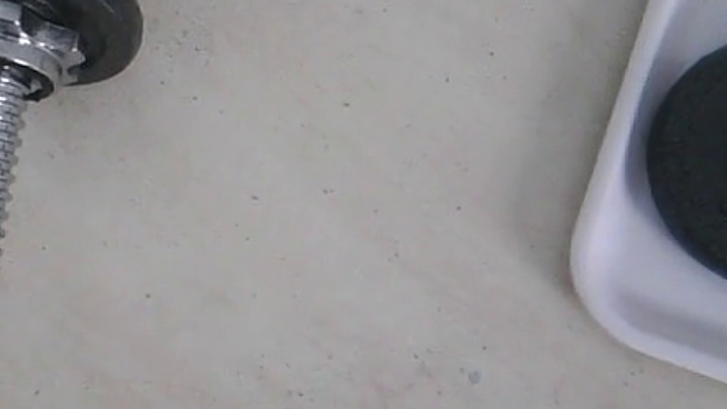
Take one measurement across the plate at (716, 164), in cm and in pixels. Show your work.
True size ≈ 7.8 cm
Endpoints: (716, 51), (716, 271)
Size in the image = 271 − 51 = 220 px
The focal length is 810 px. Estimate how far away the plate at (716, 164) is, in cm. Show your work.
Distance = focal length × true size / size in the image = 810 × 7.8 / 220 = 28.7 cm
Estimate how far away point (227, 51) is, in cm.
32.0
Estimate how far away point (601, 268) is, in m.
0.28
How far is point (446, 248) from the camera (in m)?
0.30
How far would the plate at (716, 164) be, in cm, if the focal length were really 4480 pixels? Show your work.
Distance = focal length × true size / size in the image = 4480 × 7.8 / 220 = 158.8 cm
